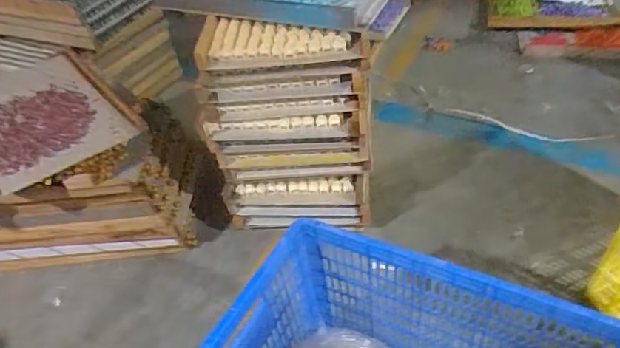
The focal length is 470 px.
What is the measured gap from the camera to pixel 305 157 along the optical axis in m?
1.218

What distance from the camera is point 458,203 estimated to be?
1.422m

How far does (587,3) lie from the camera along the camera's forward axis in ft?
6.469

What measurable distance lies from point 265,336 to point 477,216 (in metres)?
0.769

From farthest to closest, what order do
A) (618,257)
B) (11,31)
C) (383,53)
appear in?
(383,53)
(11,31)
(618,257)

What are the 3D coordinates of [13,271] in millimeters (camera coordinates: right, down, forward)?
(-791, 266, 1344)

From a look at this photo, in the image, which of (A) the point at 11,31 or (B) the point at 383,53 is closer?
(A) the point at 11,31

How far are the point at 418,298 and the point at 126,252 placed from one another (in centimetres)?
83.1

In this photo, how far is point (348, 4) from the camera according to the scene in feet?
3.677

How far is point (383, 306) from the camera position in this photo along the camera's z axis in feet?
3.246

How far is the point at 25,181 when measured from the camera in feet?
3.626

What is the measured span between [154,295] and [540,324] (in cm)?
95.6

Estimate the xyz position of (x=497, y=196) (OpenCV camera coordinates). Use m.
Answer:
(0.590, 0.072, 1.419)

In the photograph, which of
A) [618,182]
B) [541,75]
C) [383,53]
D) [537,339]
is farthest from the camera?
[383,53]

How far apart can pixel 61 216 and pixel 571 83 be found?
177.2cm

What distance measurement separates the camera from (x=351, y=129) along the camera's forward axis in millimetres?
1142

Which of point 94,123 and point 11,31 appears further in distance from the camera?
point 11,31

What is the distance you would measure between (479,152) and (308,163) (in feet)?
2.220

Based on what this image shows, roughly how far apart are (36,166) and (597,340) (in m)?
1.203

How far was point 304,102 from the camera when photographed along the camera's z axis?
113.9 centimetres

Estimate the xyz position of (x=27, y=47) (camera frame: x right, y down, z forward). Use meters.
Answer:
(-0.853, -0.382, 1.550)

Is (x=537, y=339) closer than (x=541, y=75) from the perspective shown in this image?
Yes

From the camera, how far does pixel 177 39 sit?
6.593 ft
